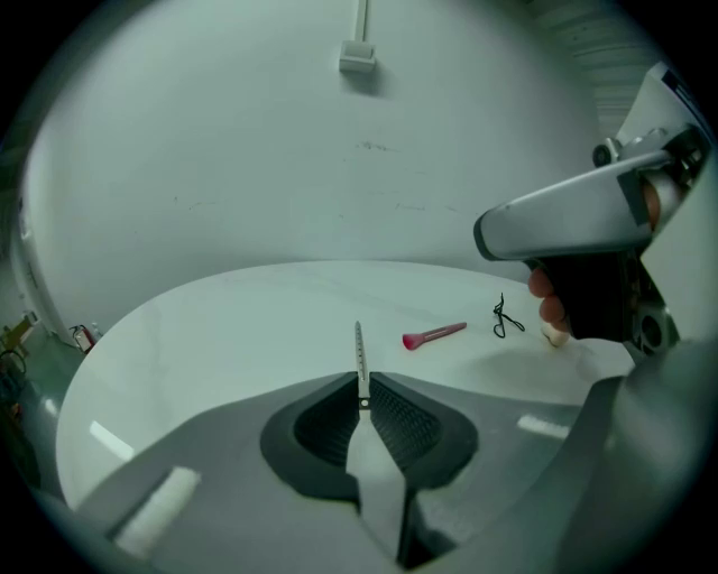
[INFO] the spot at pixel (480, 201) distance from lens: 18.0 in
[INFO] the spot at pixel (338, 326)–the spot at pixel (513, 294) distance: 17.6 in
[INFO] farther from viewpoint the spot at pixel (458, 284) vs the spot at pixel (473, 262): The spot at pixel (473, 262)
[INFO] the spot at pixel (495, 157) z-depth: 15.4 in
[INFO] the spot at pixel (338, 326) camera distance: 8.9 in
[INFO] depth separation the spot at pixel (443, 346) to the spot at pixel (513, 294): 6.0 in
